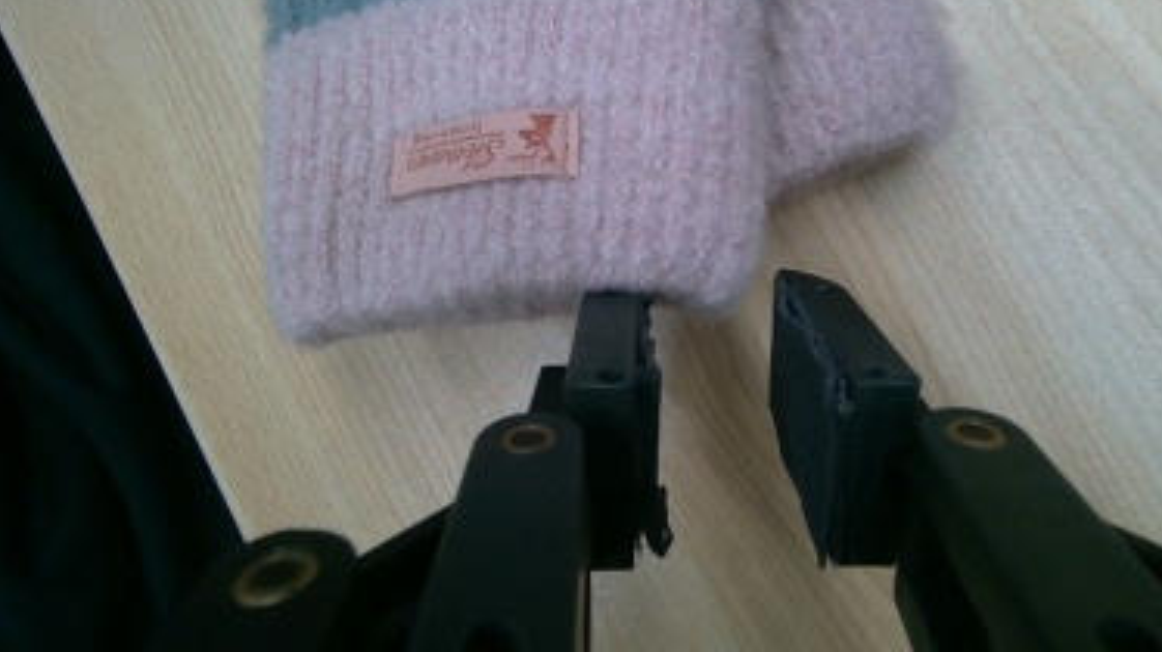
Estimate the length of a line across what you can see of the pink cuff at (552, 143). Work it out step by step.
True span ≈ 8.1 cm
Edge pixels: (264, 168), (763, 125)
Span in the image = √((763 − 264)² + (168 − 125)²) = 501 px
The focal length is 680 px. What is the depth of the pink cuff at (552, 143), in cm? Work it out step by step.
Distance = focal length × true span ÷ span in the image = 680 × 8.1 ÷ 501 = 11.0 cm
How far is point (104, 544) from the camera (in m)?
0.162
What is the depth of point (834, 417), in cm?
7.3
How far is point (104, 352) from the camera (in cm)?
16.7
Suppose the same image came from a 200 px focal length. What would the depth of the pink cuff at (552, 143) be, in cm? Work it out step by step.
Distance = focal length × true span ÷ span in the image = 200 × 8.1 ÷ 501 = 3.2 cm
